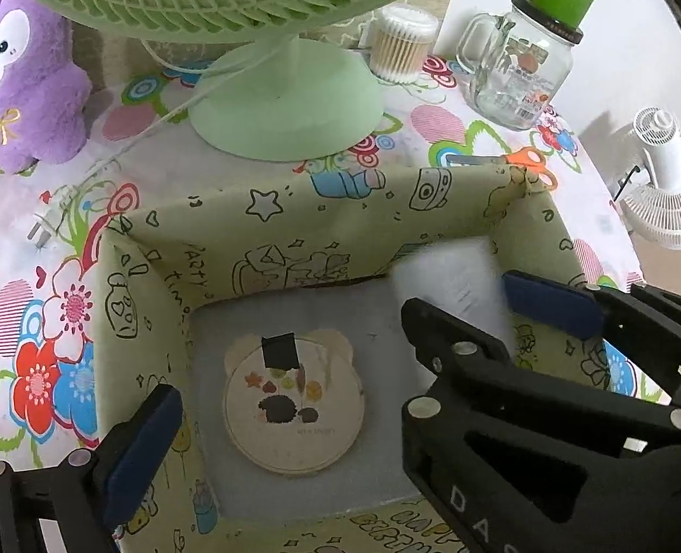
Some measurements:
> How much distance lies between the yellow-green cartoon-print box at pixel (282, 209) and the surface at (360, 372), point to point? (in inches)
That's roughly 4.2 inches.
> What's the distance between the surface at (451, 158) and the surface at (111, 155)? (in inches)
~11.7 inches
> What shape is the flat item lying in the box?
It is round with two small ears, like a bear's head.
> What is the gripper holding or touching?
A blurry white object
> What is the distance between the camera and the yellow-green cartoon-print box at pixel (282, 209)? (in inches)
4.7 inches, roughly.
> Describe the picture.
A black robotic gripper reaches into a cartoon-print box on a flowery tablecloth, with a green fan base, a purple plush toy, a jar of cotton swabs and a glass mug around it.
